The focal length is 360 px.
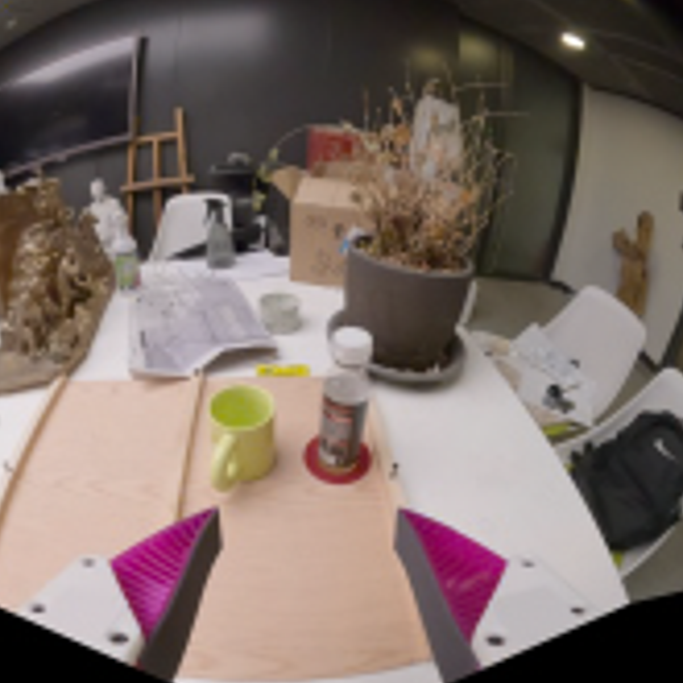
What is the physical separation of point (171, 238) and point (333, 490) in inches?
68.91

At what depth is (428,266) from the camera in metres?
0.585

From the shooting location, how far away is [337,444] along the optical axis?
411 millimetres

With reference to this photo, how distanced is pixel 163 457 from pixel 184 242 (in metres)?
1.614

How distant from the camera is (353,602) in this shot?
29.8cm

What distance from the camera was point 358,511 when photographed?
1.307 ft

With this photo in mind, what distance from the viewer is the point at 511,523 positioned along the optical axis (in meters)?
0.393

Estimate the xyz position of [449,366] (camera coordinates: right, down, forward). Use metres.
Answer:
(0.202, 0.043, 0.658)

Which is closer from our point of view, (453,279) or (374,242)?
(453,279)

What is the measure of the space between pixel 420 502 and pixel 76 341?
2.224 ft

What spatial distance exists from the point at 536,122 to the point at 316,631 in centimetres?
394.6

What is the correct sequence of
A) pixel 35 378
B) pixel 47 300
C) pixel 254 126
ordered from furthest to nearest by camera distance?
1. pixel 254 126
2. pixel 47 300
3. pixel 35 378

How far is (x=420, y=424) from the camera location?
0.544m

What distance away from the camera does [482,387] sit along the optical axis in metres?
0.647

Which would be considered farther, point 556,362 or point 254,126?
point 254,126

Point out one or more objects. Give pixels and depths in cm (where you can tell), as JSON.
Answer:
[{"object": "tan wooden board", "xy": [97, 478], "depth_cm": 37.2}, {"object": "white table", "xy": [511, 436], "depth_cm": 53.7}, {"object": "green ceramic mug", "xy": [242, 432], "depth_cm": 36.6}, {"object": "red-capped clear bottle", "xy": [345, 403]}]

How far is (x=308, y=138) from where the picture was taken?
220.0cm

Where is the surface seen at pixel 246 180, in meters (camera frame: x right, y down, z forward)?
(-0.594, -1.067, 2.136)
